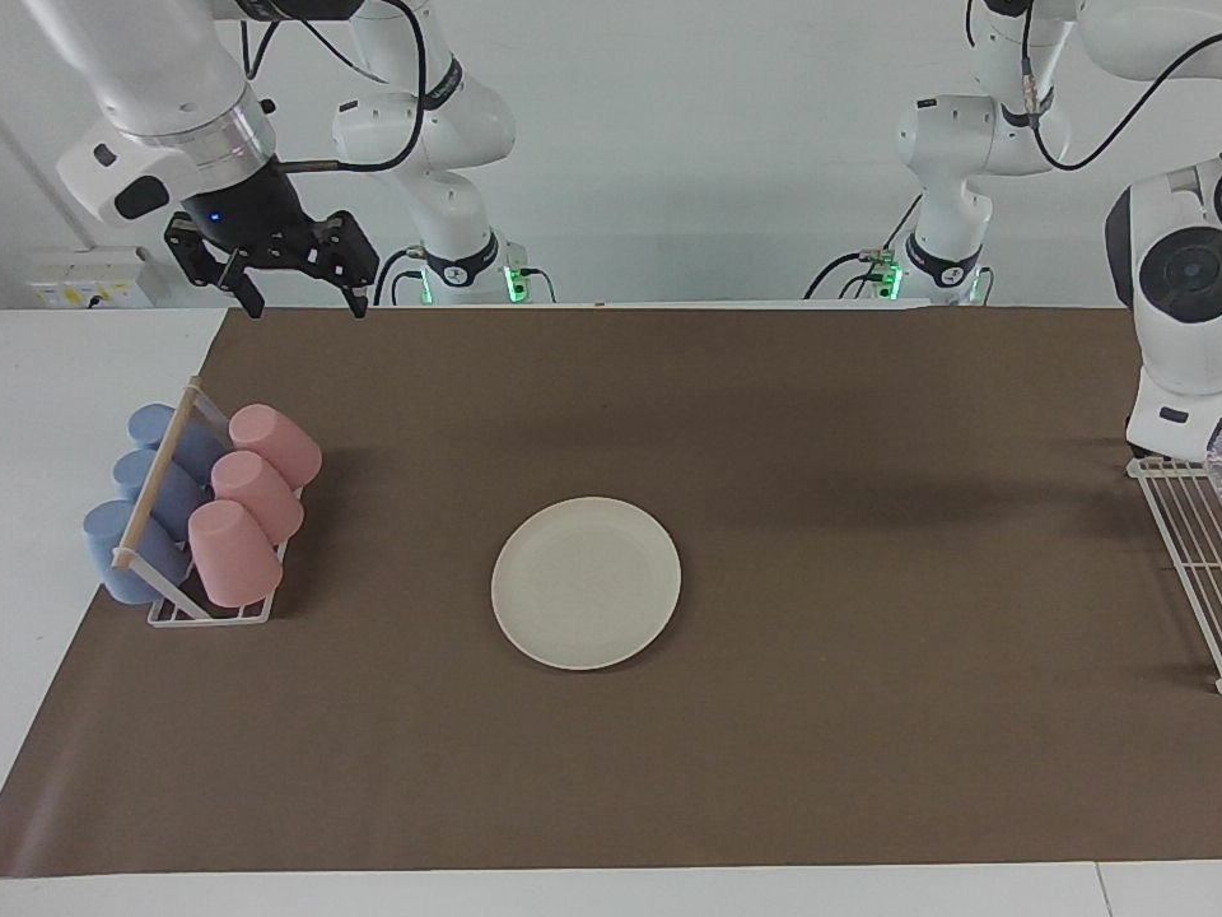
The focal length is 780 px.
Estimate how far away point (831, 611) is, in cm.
94.8
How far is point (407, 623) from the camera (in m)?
0.929
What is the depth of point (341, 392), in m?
1.134
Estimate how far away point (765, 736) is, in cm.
86.1
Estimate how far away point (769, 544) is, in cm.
100.2
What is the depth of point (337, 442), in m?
1.076
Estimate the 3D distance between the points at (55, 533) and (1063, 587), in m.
1.261
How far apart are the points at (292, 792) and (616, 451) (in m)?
0.542
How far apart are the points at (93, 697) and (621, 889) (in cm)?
62.6
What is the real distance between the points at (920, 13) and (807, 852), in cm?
147.2
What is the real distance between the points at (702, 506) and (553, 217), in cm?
109.7
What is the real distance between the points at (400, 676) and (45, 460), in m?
0.613
